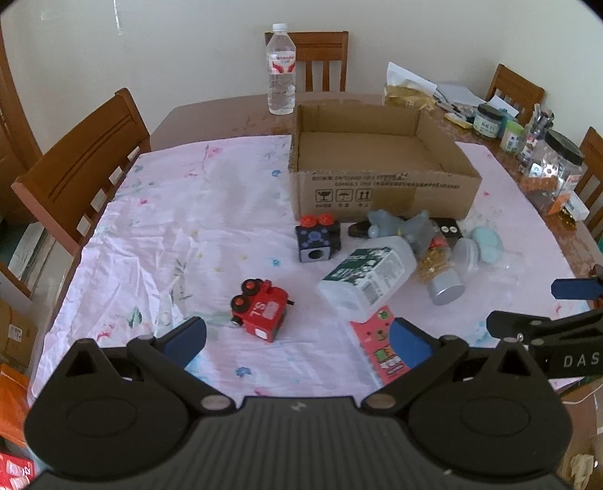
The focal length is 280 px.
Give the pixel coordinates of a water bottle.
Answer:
[281, 68]

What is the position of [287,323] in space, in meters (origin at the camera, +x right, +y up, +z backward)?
(-0.011, -0.068, -0.266)

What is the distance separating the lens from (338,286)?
0.768 ft

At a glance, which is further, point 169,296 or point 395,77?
point 395,77

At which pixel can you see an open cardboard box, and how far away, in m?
(380, 188), 0.311 m

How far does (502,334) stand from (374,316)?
0.133 m

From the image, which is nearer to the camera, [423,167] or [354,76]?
[423,167]

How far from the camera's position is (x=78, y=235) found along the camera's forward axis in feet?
1.295

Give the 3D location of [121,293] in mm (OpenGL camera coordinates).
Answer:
(-210, -48, -284)

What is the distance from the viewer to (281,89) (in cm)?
53.8

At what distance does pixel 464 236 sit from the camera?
333 millimetres

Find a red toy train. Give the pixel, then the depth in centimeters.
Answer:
(259,315), 24.2 centimeters

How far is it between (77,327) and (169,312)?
0.133 meters

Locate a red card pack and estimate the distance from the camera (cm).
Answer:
(378,348), 23.7 cm

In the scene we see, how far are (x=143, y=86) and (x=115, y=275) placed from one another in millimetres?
1330

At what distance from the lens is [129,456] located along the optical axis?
0.036 m

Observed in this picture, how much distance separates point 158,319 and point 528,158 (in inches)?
30.29

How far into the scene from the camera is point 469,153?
0.479 meters

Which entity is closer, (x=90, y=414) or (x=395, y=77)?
(x=90, y=414)

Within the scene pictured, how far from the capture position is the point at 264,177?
1.367ft

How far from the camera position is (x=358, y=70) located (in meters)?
1.158
